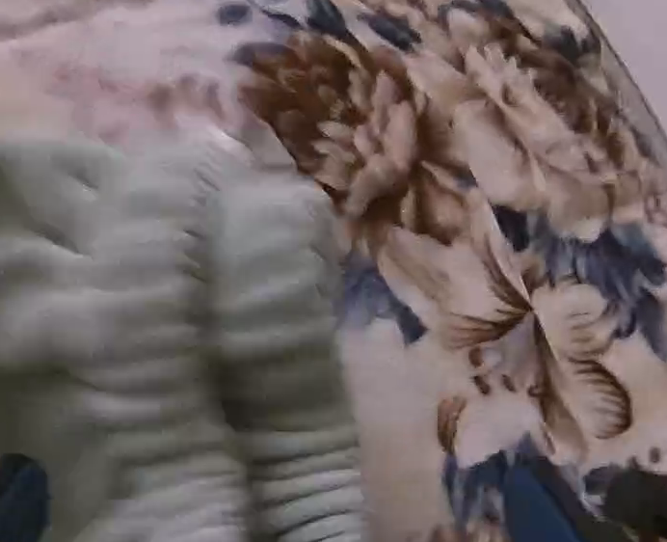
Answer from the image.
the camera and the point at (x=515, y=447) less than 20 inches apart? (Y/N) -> Y.
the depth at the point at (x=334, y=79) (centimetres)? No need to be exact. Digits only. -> 34
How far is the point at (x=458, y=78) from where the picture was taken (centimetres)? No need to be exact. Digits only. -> 37
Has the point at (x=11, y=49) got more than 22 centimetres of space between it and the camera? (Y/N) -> Y.
